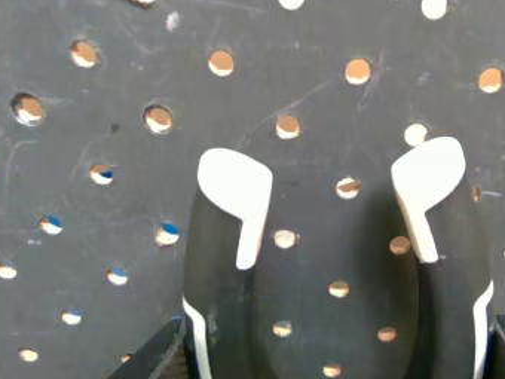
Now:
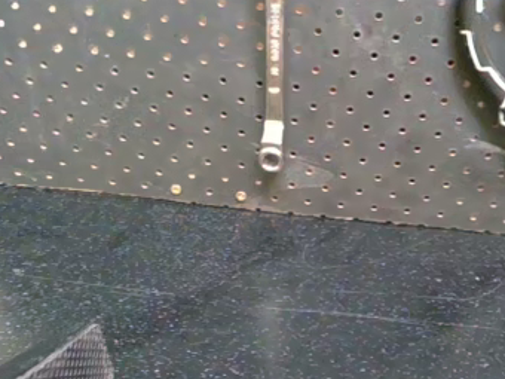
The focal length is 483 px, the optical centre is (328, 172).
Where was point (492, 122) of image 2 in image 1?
out of view
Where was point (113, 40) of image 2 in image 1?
out of view
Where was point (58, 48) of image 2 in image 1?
out of view
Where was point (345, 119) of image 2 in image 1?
out of view
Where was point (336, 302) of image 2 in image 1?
out of view
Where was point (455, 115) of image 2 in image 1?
out of view
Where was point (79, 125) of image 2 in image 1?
out of view
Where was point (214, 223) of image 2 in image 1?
out of view
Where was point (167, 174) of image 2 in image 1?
out of view
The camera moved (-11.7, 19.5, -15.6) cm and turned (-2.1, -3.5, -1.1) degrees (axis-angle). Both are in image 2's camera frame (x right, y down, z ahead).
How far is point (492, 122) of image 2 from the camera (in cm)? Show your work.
In image 1: out of view, so can't triangulate
Depth ≈ 34.1 cm
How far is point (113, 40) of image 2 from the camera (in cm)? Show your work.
In image 1: out of view, so can't triangulate
Depth ≈ 33.2 cm
